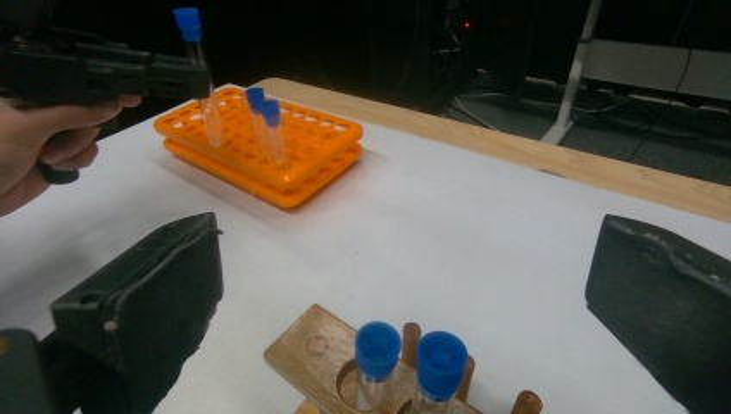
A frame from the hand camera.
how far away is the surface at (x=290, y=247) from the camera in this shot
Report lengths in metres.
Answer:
0.341 metres
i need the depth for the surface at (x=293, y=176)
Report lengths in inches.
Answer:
13.7 inches
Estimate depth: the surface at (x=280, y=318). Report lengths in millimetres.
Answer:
283 millimetres
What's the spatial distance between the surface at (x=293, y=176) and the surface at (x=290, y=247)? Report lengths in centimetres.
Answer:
6.5 centimetres
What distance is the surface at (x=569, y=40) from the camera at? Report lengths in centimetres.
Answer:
184.4 centimetres
